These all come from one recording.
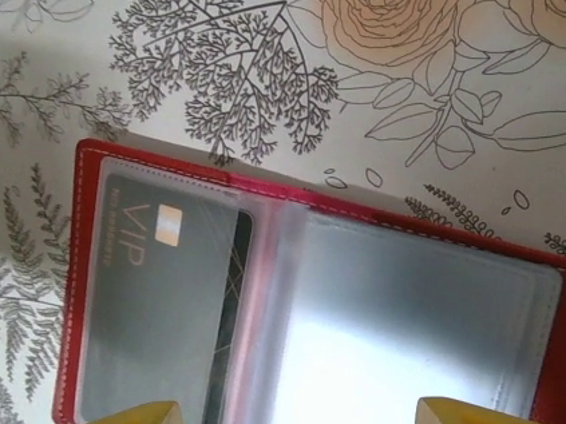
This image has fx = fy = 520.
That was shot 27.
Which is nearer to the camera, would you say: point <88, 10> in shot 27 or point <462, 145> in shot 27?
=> Point <462, 145> in shot 27
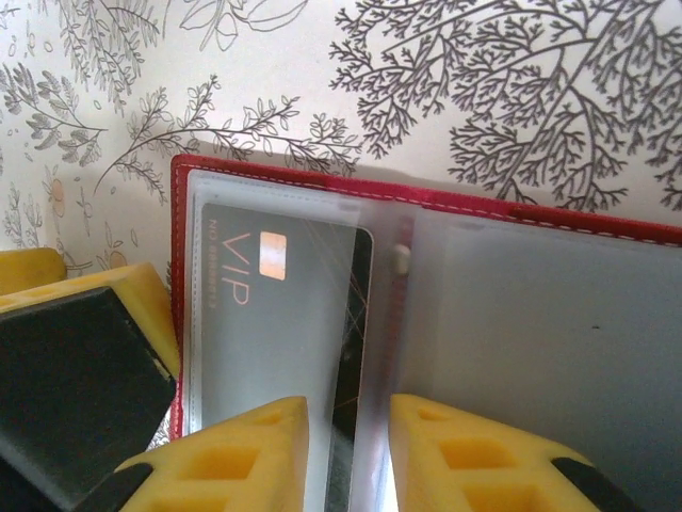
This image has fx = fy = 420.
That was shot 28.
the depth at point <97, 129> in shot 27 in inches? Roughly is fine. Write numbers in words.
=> Seven inches
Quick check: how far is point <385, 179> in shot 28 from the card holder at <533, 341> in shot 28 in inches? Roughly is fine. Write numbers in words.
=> Two inches
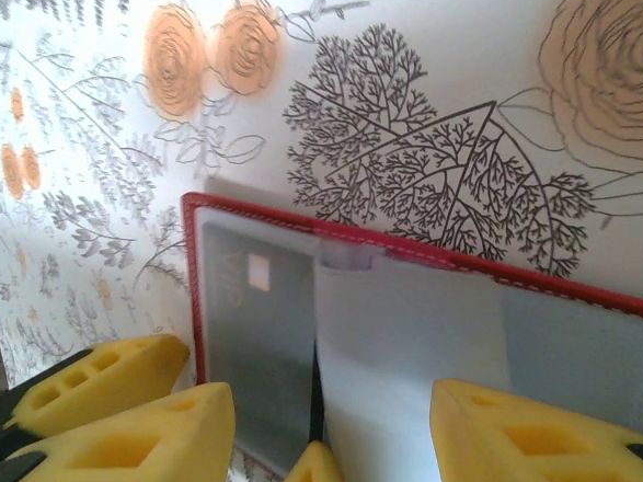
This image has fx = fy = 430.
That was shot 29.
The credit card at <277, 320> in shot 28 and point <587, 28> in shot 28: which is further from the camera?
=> The credit card at <277, 320> in shot 28
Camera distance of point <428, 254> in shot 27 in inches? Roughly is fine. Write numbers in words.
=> Five inches
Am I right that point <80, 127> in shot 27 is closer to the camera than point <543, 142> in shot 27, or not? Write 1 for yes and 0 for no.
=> 0
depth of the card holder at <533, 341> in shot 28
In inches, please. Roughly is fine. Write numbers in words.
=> Three inches
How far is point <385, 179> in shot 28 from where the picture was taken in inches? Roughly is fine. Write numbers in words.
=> Four inches
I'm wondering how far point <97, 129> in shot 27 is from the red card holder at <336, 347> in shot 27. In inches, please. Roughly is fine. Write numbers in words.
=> Four inches
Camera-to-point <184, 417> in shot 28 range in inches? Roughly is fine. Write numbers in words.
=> Six inches
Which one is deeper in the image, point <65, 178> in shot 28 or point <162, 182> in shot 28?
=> Point <65, 178> in shot 28
